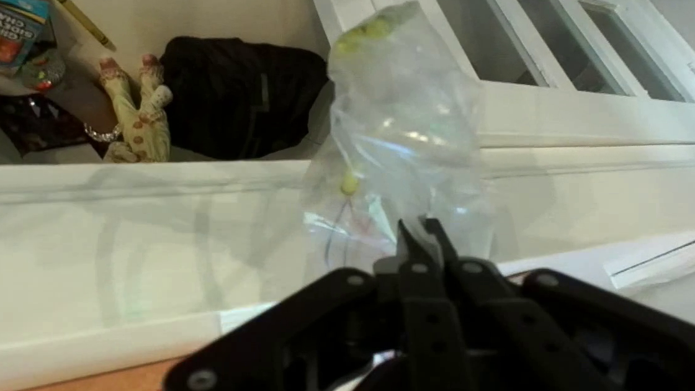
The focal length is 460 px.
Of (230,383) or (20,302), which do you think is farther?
(20,302)

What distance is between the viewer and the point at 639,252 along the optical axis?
15.69 inches

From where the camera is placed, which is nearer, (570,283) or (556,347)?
(556,347)

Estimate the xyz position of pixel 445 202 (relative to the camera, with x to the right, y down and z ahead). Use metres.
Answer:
(0.035, 0.003, 0.164)

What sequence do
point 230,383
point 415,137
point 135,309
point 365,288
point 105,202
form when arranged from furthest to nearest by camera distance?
point 105,202
point 135,309
point 415,137
point 365,288
point 230,383

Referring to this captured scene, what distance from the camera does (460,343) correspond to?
90mm

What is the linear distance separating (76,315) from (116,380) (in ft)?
0.251

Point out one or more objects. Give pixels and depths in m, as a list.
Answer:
- crumpled bag (408, 124): 0.164 m

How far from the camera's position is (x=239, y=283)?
21.3cm

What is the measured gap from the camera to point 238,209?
0.235 m

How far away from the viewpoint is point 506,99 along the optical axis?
392mm

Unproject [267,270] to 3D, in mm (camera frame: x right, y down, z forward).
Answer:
(-39, 37, 221)

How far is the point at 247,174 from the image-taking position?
24.8cm

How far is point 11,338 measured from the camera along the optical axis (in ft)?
0.567

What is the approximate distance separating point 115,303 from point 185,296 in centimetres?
2.8

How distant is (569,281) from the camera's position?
12.1cm

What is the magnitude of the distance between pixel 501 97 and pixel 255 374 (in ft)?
1.169

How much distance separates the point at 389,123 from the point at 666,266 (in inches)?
18.33
